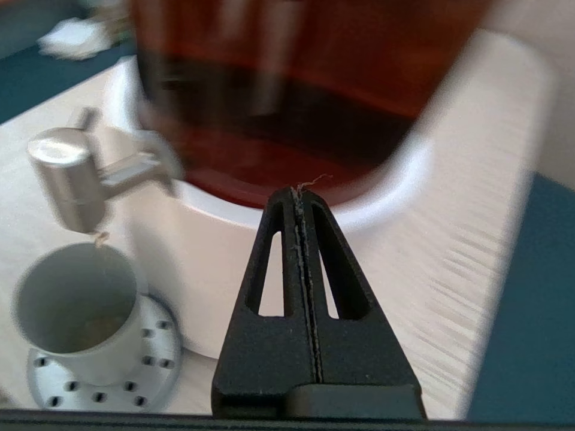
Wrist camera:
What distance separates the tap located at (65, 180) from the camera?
15.3cm
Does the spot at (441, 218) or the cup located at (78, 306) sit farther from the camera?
the spot at (441, 218)
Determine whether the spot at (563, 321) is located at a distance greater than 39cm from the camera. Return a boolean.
true
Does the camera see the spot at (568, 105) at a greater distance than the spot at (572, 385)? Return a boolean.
true
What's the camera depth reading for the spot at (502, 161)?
61.5cm
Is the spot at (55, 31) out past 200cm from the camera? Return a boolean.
false
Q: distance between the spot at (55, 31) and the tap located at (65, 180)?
115.3cm
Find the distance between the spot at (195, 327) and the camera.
29.7cm
